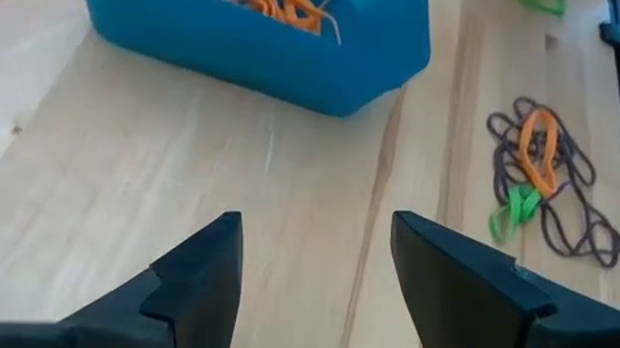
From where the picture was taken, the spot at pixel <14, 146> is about 19.3 centimetres away.
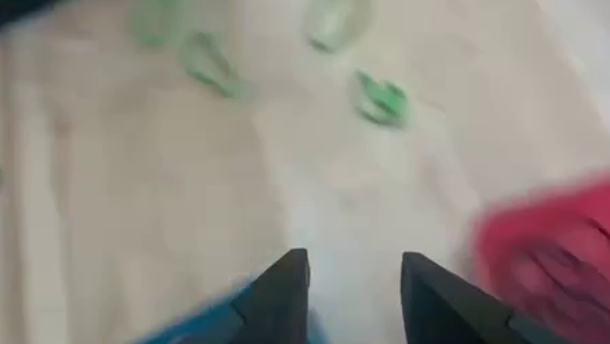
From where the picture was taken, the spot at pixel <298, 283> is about 8.5 centimetres away.
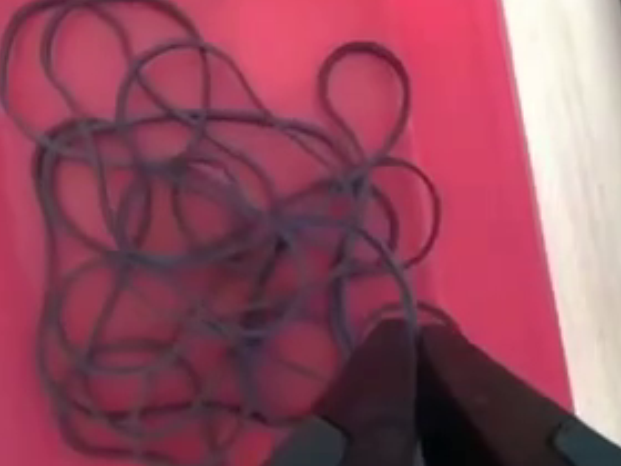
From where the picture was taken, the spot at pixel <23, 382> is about 19.8 centimetres away.
